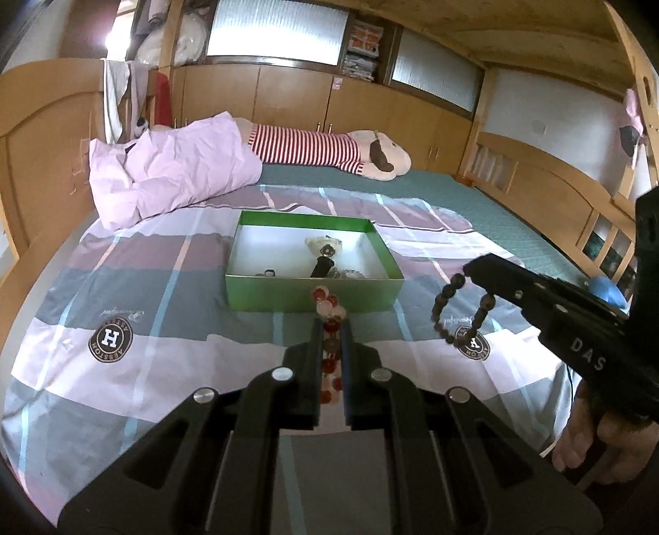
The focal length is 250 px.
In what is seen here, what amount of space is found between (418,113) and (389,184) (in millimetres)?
665

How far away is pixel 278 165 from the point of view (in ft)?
3.348

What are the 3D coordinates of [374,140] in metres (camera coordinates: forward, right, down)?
(1.094, 0.212, -0.572)

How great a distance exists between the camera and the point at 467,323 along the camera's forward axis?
42.6cm

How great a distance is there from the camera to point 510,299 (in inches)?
4.60

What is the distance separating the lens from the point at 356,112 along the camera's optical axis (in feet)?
3.965

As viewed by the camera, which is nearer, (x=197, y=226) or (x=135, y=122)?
(x=197, y=226)

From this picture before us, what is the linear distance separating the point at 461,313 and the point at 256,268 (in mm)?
404

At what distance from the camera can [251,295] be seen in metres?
0.351

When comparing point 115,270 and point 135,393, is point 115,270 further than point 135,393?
Yes

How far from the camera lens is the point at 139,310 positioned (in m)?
0.313

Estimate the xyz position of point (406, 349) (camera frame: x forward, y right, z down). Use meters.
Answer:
(0.361, 0.119, 0.137)

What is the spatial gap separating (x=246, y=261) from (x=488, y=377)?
1.578 feet

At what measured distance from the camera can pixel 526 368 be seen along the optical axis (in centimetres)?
33.6

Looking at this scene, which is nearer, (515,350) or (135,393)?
(135,393)

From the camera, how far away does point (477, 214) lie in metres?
1.020

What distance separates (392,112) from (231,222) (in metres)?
1.186

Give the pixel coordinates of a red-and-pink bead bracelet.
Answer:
[330, 313]
